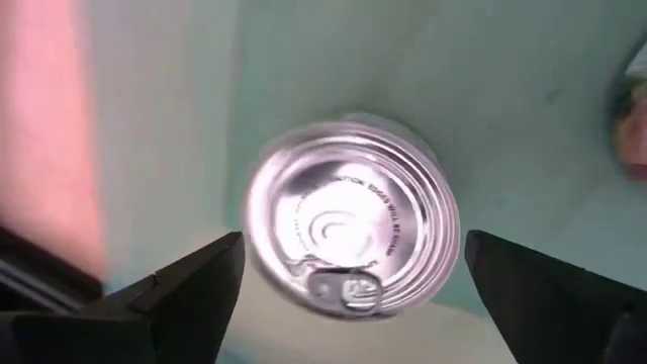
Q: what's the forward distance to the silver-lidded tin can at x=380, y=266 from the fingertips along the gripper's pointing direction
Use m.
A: The silver-lidded tin can at x=380, y=266 is 0.014 m ahead.
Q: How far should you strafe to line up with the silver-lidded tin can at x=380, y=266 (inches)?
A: 0.4 in to the right or so.
